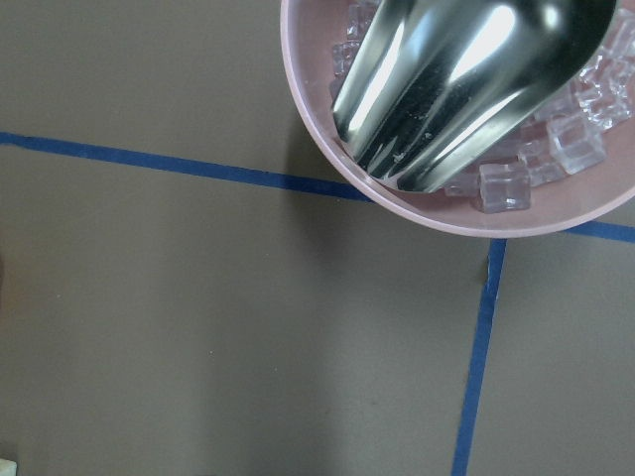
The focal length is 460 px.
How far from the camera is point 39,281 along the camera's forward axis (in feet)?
1.080

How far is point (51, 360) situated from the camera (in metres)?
0.329

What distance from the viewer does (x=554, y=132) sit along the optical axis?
0.253 metres

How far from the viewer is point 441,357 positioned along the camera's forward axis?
0.308 m

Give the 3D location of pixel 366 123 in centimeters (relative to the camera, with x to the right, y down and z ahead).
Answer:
(2.5, -5.9, 24.0)

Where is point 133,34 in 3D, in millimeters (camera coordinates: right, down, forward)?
(-130, -142, 320)

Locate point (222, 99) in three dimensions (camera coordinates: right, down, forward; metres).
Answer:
(-0.066, -0.094, 0.316)

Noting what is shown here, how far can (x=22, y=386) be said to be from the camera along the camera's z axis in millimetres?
331

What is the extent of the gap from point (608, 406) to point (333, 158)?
25.1 cm

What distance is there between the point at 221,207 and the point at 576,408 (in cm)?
27.3

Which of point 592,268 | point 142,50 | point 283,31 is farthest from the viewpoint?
point 142,50

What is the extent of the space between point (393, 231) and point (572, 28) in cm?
15.1

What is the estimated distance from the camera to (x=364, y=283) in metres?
0.311

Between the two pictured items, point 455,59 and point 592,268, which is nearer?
point 455,59

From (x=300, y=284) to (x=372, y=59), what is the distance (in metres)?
0.153

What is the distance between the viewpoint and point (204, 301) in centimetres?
32.0

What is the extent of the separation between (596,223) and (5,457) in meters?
0.446

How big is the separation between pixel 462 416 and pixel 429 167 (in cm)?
17.6

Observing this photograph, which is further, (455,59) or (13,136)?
(13,136)

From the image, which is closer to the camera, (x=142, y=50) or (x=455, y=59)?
(x=455, y=59)

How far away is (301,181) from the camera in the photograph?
314 mm

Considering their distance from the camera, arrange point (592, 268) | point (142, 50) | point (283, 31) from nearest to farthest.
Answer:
1. point (283, 31)
2. point (592, 268)
3. point (142, 50)

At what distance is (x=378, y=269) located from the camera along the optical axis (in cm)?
31.0
